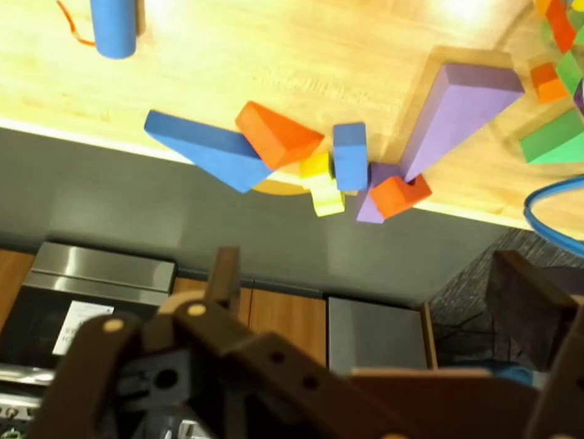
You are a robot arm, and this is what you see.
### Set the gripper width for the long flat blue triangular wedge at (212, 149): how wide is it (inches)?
2.0

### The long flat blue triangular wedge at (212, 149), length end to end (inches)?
5.8

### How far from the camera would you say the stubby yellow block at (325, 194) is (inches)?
22.1

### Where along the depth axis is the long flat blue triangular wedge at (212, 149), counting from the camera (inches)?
20.2

